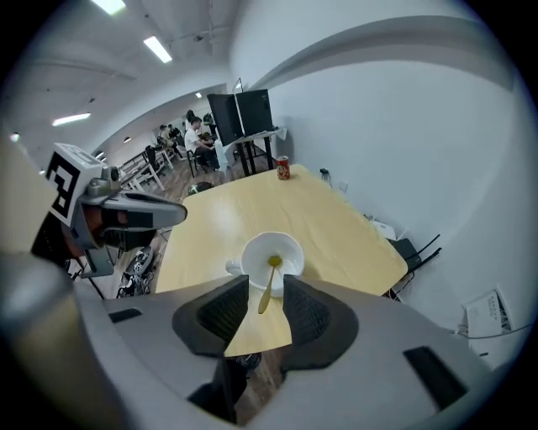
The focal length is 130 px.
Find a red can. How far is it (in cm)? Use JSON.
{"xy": [283, 168], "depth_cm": 47.8}
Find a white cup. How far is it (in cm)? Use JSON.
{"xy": [291, 252], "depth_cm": 21.6}
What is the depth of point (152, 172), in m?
2.67
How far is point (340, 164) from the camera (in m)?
0.94
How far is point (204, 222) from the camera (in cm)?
40.4
